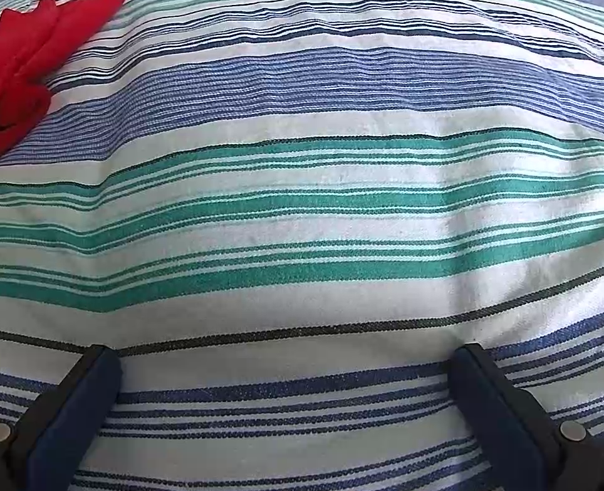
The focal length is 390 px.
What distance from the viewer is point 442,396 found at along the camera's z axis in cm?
8.5

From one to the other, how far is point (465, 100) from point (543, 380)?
4.44 inches

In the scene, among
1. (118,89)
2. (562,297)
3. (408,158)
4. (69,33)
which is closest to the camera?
(562,297)

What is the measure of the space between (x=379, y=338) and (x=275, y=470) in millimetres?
40

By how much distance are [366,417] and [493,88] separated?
14.8cm

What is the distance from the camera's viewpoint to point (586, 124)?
0.143 m

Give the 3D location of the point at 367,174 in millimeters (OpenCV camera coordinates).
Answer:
(20, -22, 118)

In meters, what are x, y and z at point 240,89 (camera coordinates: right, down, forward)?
(-0.024, -0.062, 0.146)

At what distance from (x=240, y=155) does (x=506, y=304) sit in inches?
3.65

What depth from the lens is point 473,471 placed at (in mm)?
72

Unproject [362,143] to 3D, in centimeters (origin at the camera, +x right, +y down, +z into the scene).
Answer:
(2.0, -3.4, 12.6)

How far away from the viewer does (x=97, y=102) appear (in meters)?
0.151

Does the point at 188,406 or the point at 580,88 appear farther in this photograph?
the point at 580,88

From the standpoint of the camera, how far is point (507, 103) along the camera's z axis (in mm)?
145

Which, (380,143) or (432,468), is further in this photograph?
(380,143)

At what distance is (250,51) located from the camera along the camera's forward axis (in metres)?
0.166

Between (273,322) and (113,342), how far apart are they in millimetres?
43

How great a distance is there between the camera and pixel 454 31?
0.182m

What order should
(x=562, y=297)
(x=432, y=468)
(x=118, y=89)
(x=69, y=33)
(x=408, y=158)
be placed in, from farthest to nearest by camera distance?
(x=69, y=33) → (x=118, y=89) → (x=408, y=158) → (x=562, y=297) → (x=432, y=468)

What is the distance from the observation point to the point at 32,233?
0.107 metres

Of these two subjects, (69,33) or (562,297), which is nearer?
(562,297)

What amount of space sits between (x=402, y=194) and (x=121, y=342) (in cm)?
8.9

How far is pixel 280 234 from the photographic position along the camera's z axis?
0.104 meters
